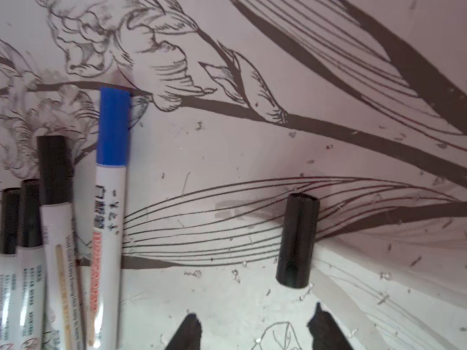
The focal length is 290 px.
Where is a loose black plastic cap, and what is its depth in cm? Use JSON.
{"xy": [296, 241], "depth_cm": 11.6}
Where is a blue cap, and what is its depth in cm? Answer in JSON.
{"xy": [115, 127], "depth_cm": 13.7}
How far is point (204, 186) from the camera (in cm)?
13.8
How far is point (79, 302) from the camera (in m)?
0.169
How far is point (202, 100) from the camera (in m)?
0.135
